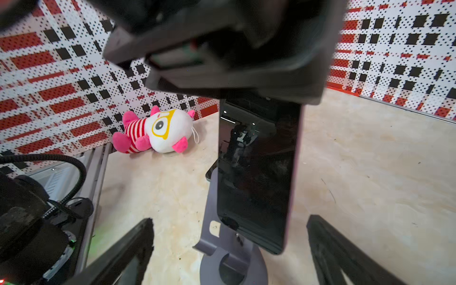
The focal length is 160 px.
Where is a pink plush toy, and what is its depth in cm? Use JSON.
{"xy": [163, 132], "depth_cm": 36.4}
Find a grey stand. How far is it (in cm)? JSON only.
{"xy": [224, 271], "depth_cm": 19.8}
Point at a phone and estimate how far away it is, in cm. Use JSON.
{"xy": [258, 126], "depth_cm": 11.9}
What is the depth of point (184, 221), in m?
0.262
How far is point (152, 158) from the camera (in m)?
0.405
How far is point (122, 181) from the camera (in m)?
0.355
